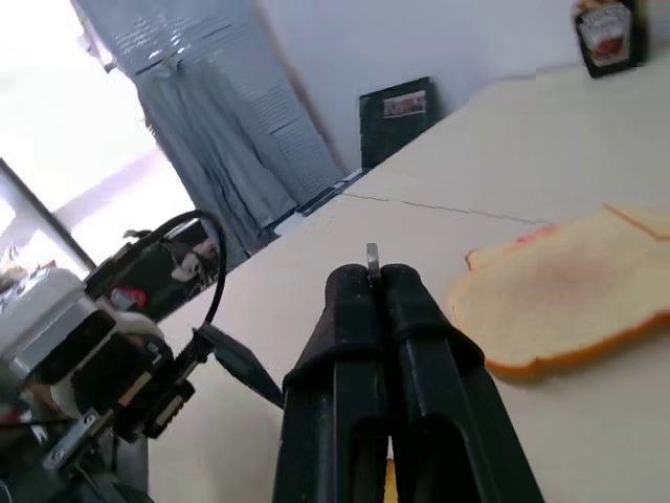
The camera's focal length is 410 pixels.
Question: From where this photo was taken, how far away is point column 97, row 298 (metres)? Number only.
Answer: 0.191

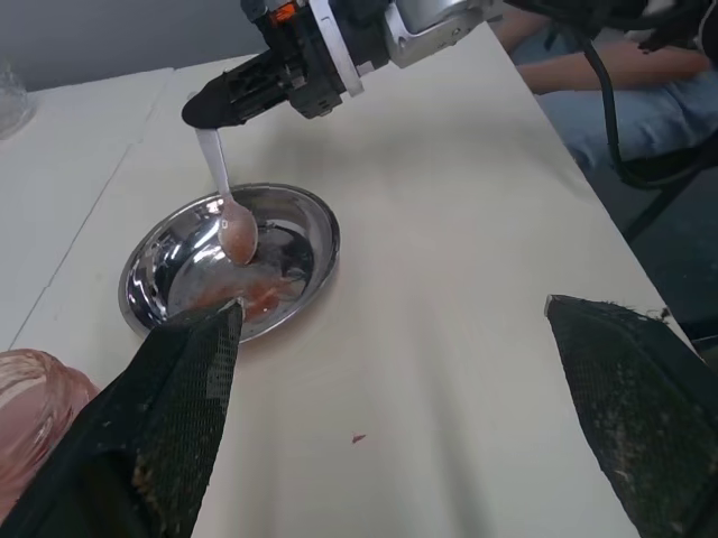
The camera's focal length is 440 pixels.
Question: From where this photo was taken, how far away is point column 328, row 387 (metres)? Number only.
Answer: 0.225

